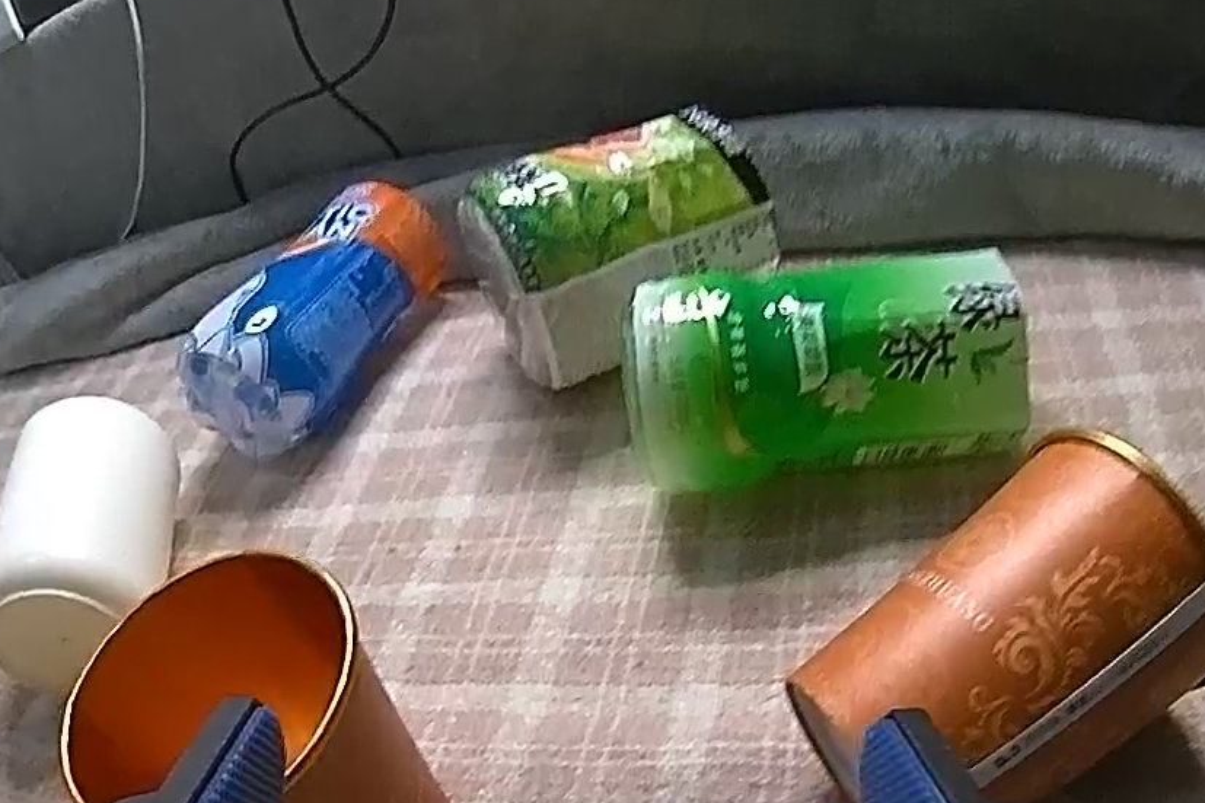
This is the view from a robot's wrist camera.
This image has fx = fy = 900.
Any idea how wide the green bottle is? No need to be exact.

6 centimetres

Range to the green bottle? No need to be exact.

24 centimetres

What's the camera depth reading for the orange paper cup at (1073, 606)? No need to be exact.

15 centimetres

